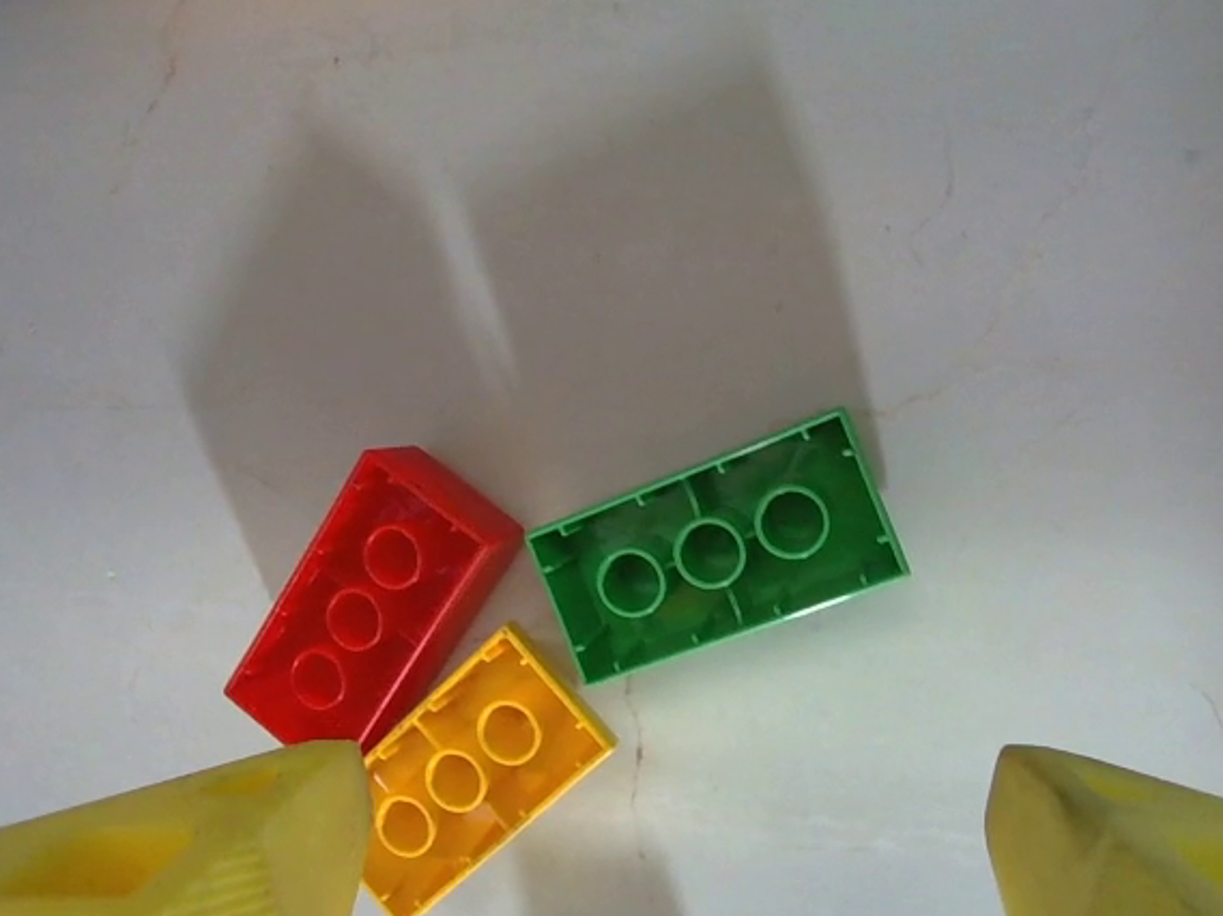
If you number the objects in this photo along a horizontal line so that the yellow rectangular plastic brick at (504, 736) gets a smaller number than the green brick at (770, 532), do you start counting from the right or left? -> left
If you cropped inward from the left edge of this photo, which would be cut off first, the yellow rectangular plastic brick at (504, 736) or the green brick at (770, 532)? -> the yellow rectangular plastic brick
